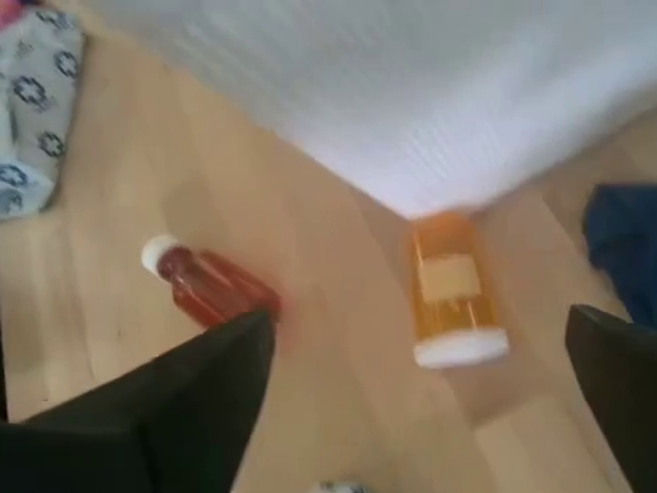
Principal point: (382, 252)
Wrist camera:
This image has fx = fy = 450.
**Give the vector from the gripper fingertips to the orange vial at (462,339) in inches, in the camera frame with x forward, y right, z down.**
(3.6, 1.0, 0.9)

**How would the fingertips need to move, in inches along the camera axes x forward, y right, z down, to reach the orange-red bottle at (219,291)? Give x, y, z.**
(6.4, -4.3, 0.4)

